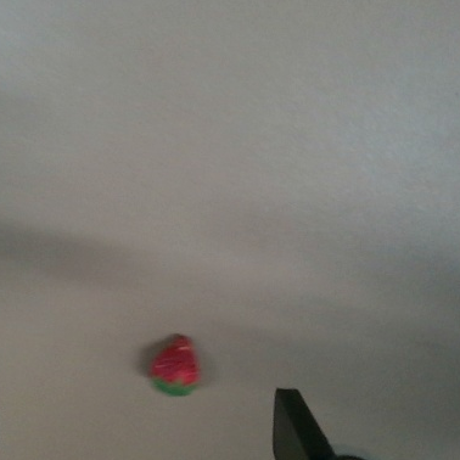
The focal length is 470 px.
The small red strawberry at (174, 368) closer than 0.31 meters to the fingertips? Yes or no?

yes

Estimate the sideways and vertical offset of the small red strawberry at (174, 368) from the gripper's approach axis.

0.016 meters right, then 0.031 meters down

